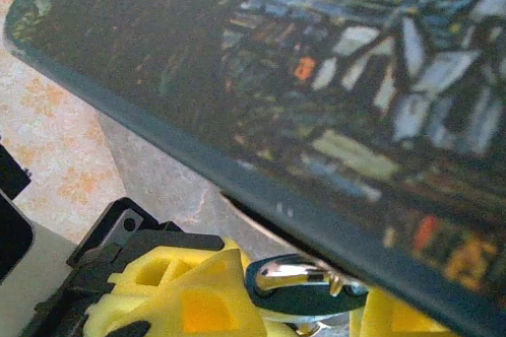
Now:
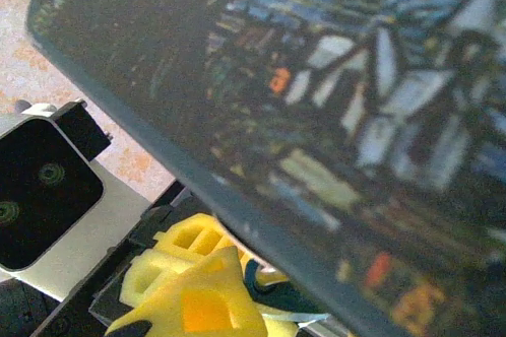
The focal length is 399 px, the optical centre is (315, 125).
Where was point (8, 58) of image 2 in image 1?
out of view
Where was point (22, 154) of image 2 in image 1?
out of view
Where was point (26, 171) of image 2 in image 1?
out of view
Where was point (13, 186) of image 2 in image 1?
out of view
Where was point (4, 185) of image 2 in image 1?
out of view
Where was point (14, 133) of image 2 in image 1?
out of view
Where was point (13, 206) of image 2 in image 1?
out of view
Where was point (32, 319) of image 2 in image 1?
out of view
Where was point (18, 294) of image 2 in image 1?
out of view
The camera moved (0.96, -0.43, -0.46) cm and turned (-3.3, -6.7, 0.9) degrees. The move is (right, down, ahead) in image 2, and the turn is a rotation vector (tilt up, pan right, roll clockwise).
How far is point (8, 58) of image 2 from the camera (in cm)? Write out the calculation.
Match in image 1: out of view, so can't triangulate
Estimated depth ~ 55.6 cm
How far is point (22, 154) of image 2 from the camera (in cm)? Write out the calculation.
Match in image 1: out of view, so can't triangulate
Estimated depth ~ 13.4 cm
